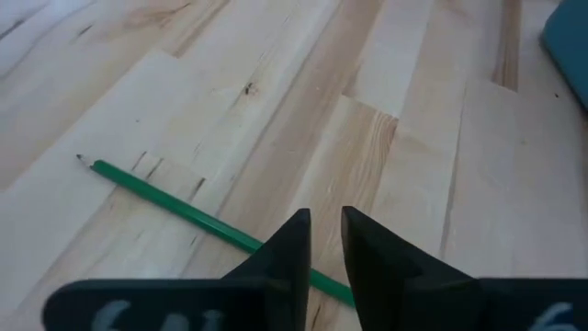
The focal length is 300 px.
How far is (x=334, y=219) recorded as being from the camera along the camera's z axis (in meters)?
0.169

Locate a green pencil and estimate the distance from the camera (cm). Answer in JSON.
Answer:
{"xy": [175, 204], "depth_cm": 15.6}

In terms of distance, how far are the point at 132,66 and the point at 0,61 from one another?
0.245ft

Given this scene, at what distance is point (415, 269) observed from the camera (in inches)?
2.41

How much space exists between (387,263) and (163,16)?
0.783 feet

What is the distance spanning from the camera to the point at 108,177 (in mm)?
159

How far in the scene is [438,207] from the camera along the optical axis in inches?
7.23

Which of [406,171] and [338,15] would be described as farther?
[338,15]

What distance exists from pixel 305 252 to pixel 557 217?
8.16 inches

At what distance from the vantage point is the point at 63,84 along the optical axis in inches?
7.13

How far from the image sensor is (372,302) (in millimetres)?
73

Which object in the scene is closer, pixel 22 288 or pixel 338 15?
pixel 22 288

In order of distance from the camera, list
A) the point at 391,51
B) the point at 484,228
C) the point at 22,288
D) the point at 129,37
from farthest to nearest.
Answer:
the point at 391,51 → the point at 129,37 → the point at 484,228 → the point at 22,288

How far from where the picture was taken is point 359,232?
0.272ft

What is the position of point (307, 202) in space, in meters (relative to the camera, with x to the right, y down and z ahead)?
(0.006, 0.020, 0.171)

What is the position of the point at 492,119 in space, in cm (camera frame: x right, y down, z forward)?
(15.0, -3.7, 22.6)

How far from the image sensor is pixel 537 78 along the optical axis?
25.7 centimetres

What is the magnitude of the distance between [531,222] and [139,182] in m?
0.239
